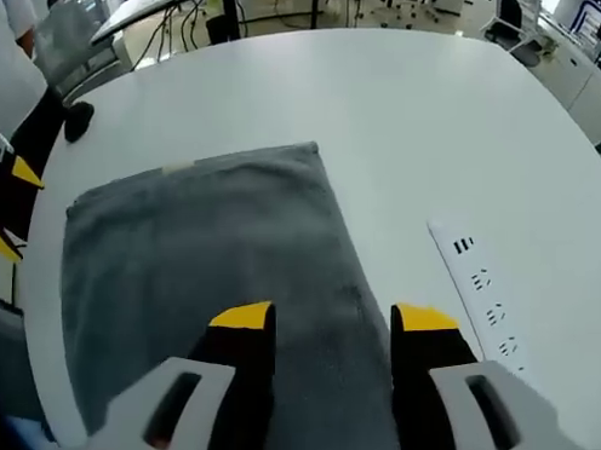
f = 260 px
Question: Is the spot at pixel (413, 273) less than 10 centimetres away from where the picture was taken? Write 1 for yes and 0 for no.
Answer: 0

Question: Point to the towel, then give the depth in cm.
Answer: (205, 272), 21.6 centimetres

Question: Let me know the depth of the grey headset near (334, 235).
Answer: No grey headset visible

